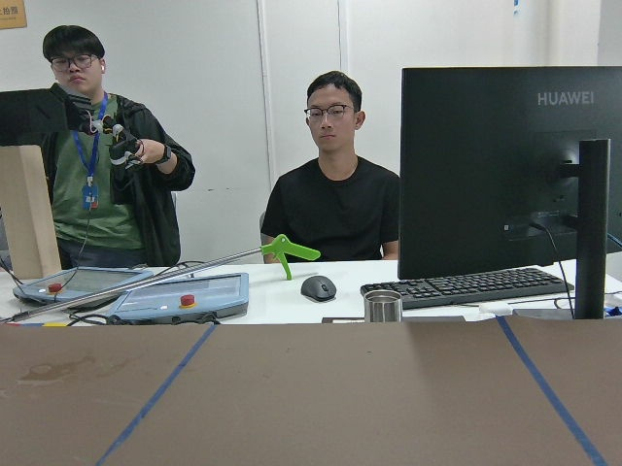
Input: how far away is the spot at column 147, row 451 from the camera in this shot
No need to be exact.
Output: The camera is 39 cm from the spot at column 147, row 451.
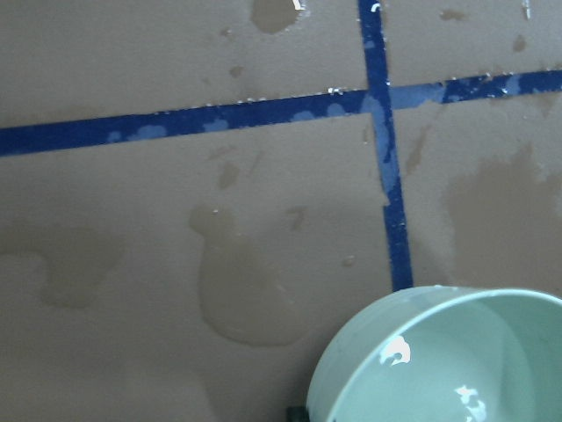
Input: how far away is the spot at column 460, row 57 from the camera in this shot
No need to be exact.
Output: The camera is 18 cm from the spot at column 460, row 57.
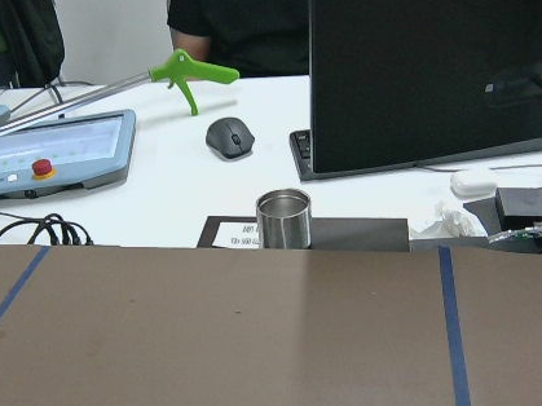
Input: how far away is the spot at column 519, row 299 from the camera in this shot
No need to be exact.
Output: The camera is 50 cm from the spot at column 519, row 299.
